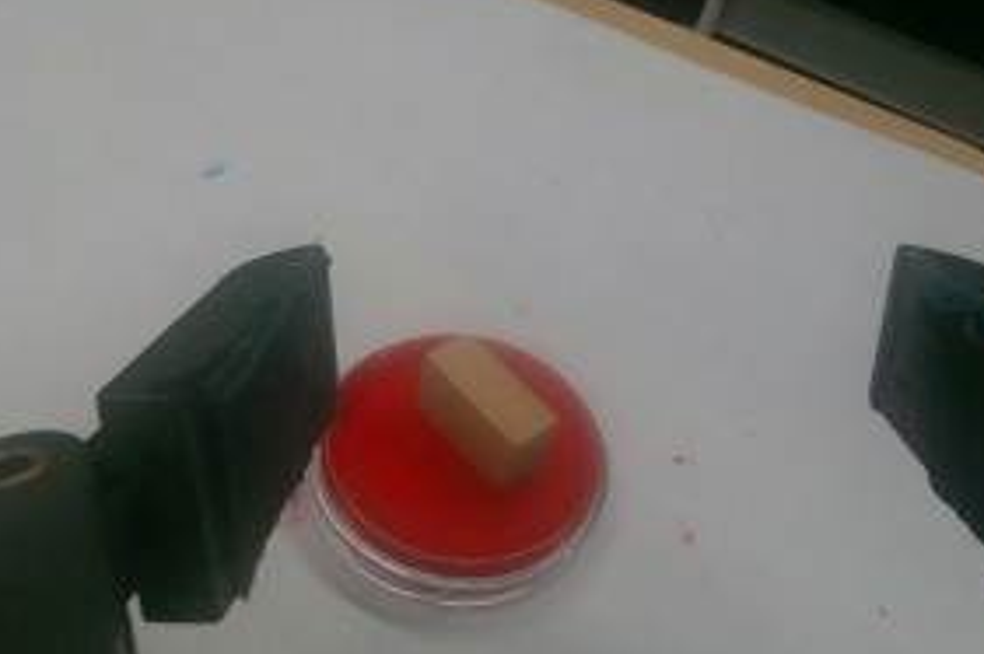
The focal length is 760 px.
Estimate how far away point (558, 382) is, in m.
0.23
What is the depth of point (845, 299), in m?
0.32
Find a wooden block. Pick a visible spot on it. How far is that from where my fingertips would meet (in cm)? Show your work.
Where the fingertips would meet: pixel (605, 313), depth ≈ 11.2 cm
Wooden block: pixel (484, 410), depth ≈ 18.4 cm
Forward = object depth − fingertip depth = 18.4 − 11.2 = 7.2 cm
Right of the fingertips ≈ -2.3 cm
Down from the fingertips ≈ 2.8 cm
Total distance = √(forward² + right² + down²) = √(7.2² + (-2.3)² + 2.8²) = 8.1 cm
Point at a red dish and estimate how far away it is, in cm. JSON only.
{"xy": [460, 480], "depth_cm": 19.5}
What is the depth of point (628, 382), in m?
0.26
